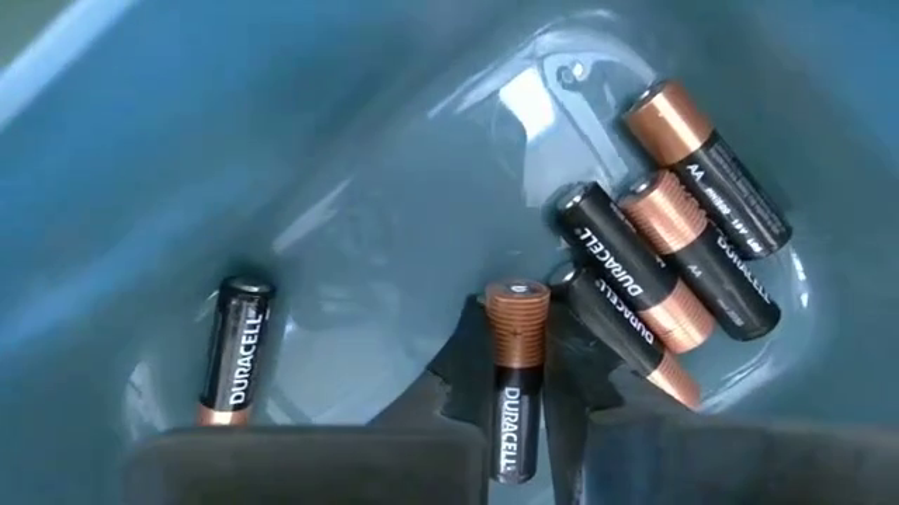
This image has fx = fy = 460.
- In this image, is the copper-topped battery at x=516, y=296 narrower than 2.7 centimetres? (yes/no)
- Yes.
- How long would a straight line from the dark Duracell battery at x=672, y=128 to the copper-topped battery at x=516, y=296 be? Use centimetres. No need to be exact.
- Approx. 5 centimetres.
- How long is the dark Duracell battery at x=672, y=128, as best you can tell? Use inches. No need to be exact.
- Approx. 2 inches.
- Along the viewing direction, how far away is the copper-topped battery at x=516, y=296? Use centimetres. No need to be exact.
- Approx. 10 centimetres.
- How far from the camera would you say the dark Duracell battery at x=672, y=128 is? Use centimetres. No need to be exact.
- Approx. 10 centimetres.
